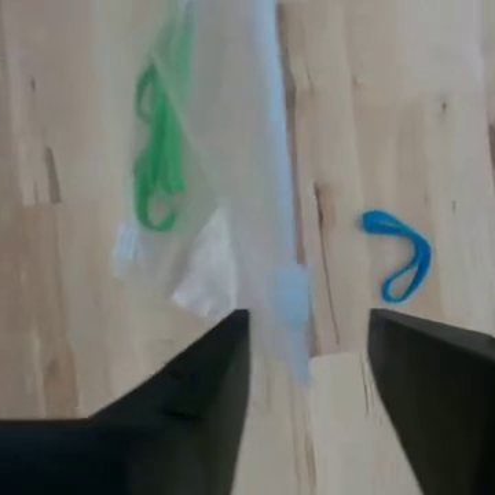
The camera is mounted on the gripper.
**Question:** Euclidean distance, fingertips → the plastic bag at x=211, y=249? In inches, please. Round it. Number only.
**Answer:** 5

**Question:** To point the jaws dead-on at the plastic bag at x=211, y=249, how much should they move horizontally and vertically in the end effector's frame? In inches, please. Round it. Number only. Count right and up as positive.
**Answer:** (-2, -1)

